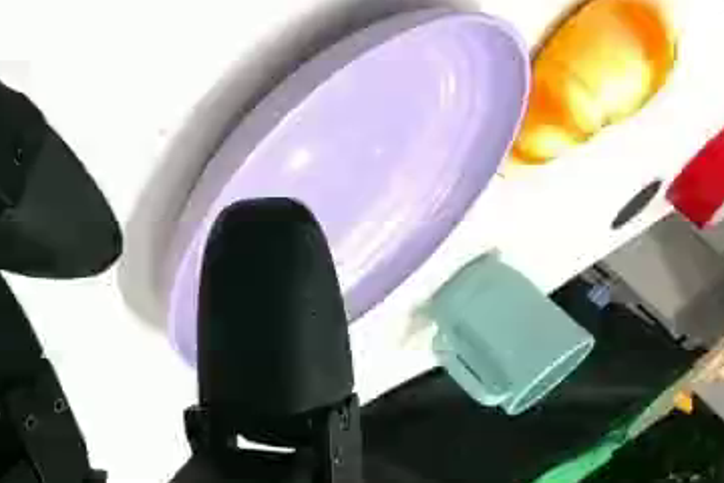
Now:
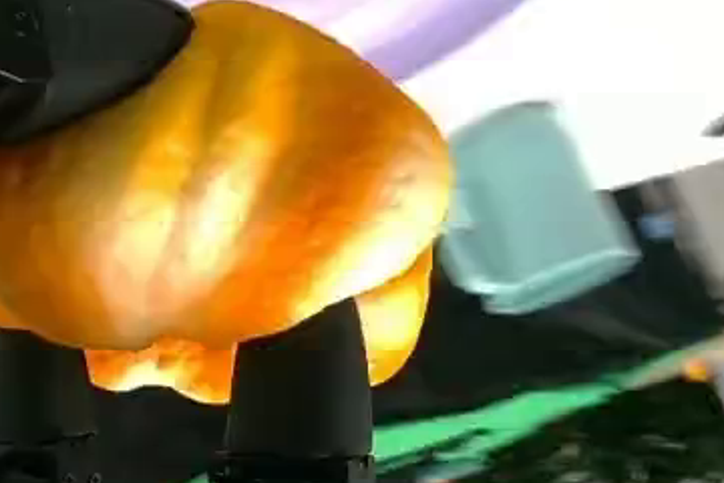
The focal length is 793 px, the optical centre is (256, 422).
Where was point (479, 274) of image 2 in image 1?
[488, 390]
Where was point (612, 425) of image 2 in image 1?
[634, 477]
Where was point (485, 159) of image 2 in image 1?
[458, 308]
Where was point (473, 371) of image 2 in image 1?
[495, 468]
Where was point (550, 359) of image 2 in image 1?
[556, 437]
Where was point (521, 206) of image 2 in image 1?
[501, 331]
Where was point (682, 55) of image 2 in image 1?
[575, 190]
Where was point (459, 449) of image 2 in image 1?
out of view
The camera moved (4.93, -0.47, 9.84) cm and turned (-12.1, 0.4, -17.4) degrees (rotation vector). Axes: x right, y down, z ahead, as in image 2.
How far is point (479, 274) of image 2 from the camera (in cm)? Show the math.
In image 1: (488, 390)
Lens distortion: small
Without the rotation = (488, 390) rotated by (12.1, -0.4, 17.4) degrees = (512, 294)
Disparity in x = 512 - 479 = 33 px
Pixels from centre = 512 - 256 = 256 px
Depth = (focal length * move right - pixels from centre * move ahead) / disparity = (793 * 4.93 - 256 * 9.84) / 33 = (3909.49 - 2519.04) / 33 = 1390.45 / 33 = 42.1 cm
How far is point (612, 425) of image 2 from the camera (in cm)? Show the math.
In image 1: (634, 477)
Lens distortion: small
Without the rotation = (634, 477) rotated by (12.1, -0.4, 17.4) degrees = (616, 421)
Disparity in x = 616 - 612 = 4 px, too small to triangulate
Depth by eye: about 323.5 cm
